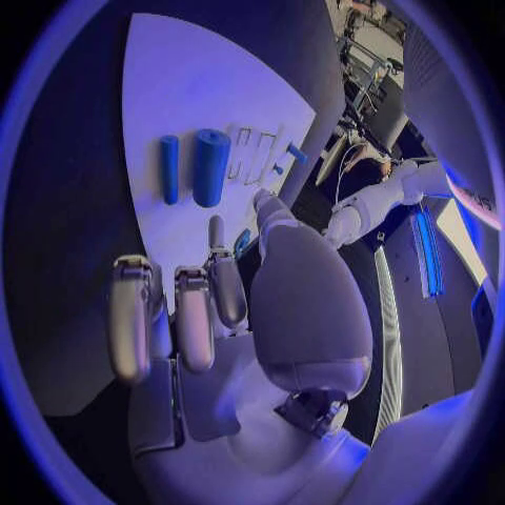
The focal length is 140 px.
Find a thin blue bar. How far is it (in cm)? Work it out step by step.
Location: (168, 169)
Edges: (169, 136), (169, 203)
Apparent size = 203 - 136 = 67 px
Physical size ~ 4.8 cm
Distance = focal length * physical size / apparent size = 140 * 4.8 / 67 = 10.0 cm
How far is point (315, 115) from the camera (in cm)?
27.0
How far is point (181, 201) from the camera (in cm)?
14.7
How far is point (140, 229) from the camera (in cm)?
11.8
